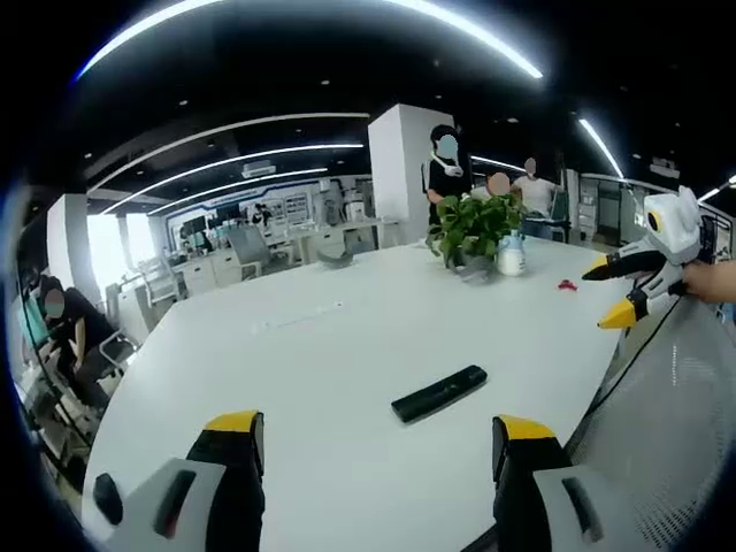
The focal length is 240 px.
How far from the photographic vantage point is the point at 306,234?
266.0cm

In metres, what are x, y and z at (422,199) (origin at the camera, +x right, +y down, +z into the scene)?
(0.555, -1.309, 3.048)

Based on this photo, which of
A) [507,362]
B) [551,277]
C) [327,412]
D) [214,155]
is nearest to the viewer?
[327,412]

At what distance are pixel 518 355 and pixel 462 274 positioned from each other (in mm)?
400

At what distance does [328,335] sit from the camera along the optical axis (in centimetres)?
51.4

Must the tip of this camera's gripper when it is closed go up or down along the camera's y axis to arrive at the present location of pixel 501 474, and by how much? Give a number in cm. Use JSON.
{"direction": "down", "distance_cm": 1.8}

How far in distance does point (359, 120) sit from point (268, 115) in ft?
5.144

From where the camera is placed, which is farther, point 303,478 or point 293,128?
point 293,128

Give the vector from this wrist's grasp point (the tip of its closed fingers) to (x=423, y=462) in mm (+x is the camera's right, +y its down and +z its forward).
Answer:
(50, 135, 99)

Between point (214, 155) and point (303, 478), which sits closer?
point (303, 478)

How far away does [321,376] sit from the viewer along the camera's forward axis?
38.6 centimetres

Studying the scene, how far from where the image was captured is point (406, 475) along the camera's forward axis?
21.1cm

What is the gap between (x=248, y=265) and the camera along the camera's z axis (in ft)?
6.325

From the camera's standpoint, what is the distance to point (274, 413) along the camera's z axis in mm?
306

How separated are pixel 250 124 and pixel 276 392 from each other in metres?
3.986

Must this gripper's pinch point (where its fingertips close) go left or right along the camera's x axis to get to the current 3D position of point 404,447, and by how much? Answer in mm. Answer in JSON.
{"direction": "right", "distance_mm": 30}

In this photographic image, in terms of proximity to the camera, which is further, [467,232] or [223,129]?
[223,129]

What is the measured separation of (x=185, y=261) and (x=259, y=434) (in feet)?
11.231

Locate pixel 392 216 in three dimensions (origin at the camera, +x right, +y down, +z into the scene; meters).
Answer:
(0.166, -1.166, 3.399)

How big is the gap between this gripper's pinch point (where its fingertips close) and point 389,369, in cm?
27.6

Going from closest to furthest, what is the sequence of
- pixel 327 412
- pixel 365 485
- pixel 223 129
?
pixel 365 485, pixel 327 412, pixel 223 129

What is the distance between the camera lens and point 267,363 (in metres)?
0.423

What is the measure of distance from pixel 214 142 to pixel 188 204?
2.142 metres

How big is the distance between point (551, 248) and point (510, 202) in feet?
1.981

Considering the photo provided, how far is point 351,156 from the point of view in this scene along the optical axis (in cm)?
494.7

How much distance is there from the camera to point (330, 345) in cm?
47.3

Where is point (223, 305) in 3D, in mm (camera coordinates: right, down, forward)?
(-576, 30, 753)
